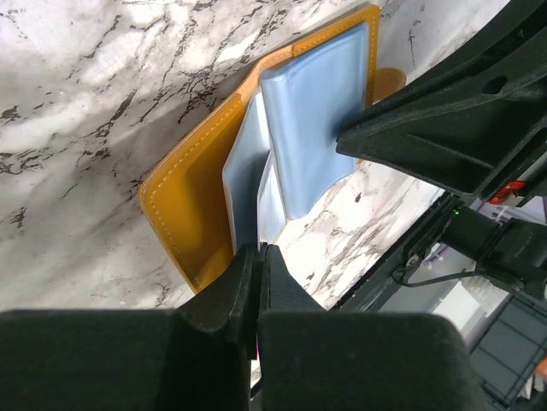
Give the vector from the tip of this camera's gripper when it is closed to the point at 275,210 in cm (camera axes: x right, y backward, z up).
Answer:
(0.6, -3.3, 1.8)

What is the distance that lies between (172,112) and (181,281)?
0.310 feet

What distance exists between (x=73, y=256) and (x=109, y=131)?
0.054 metres

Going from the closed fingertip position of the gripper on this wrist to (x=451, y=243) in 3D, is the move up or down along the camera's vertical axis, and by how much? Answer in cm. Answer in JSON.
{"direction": "down", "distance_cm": 2.9}

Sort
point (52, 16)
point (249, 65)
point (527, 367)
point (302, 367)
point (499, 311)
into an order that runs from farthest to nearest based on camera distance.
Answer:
point (499, 311) > point (527, 367) > point (249, 65) > point (52, 16) > point (302, 367)

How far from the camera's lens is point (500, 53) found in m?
0.149

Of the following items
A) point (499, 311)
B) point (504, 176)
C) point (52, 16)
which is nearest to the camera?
point (52, 16)

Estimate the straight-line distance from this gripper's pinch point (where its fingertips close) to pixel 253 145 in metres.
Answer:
0.047

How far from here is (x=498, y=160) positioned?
0.161 meters

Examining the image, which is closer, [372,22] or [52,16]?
[52,16]

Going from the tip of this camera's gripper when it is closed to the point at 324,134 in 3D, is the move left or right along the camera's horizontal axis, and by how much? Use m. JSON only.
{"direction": "right", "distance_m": 0.033}

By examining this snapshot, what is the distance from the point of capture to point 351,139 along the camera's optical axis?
0.187 m

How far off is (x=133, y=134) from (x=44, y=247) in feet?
0.176

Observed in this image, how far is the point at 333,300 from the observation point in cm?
36.2

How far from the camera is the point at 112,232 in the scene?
0.462 feet

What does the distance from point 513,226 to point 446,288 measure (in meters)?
0.519

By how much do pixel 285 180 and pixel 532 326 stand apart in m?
2.637

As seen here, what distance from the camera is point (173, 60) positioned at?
0.399 feet

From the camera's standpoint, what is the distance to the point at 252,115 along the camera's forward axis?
145mm

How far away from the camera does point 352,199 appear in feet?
0.892

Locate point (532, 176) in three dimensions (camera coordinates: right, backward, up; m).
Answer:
(0.127, -0.164, 0.016)

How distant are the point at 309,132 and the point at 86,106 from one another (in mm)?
104

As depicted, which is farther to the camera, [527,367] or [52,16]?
[527,367]

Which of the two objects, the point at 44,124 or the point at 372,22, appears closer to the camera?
the point at 44,124

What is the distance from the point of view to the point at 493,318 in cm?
222.4

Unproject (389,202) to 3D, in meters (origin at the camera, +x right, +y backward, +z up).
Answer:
(0.110, -0.327, 0.007)

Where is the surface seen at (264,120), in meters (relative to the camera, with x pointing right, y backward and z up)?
(-0.005, -0.153, 0.041)
